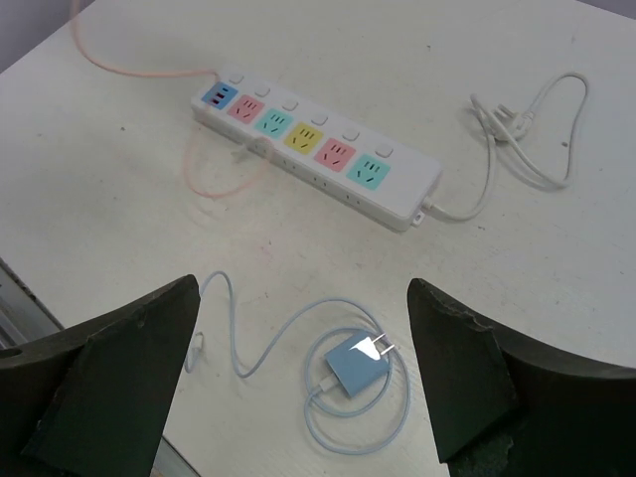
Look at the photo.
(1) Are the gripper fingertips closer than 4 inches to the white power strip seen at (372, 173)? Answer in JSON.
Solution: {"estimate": false}
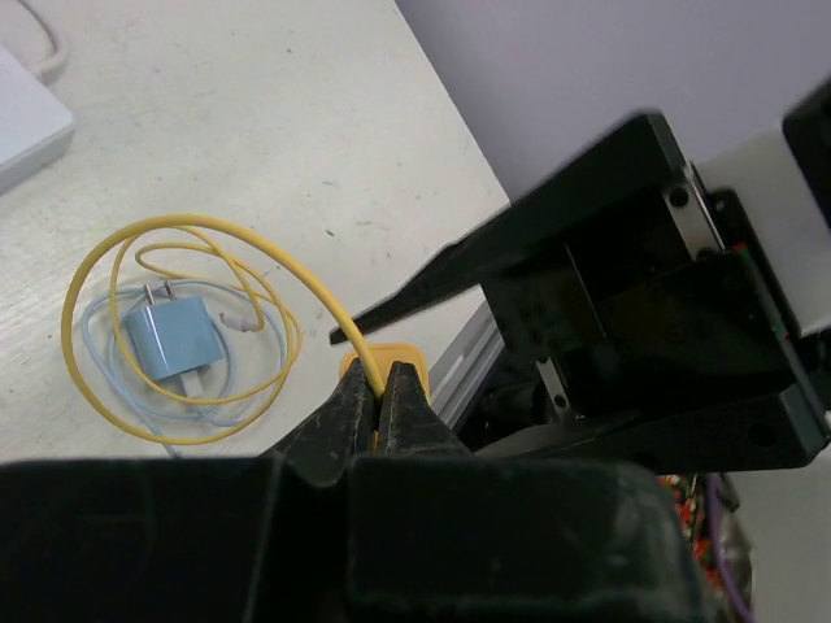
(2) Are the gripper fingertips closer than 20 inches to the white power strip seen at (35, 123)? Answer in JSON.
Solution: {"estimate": true}
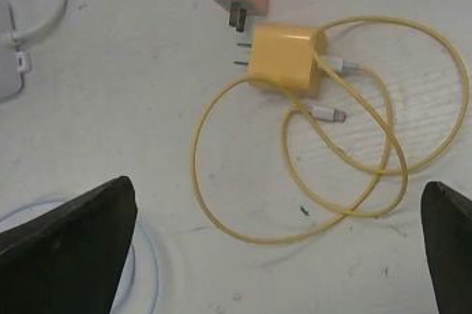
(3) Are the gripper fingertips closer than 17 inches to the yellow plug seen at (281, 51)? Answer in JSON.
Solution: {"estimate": true}
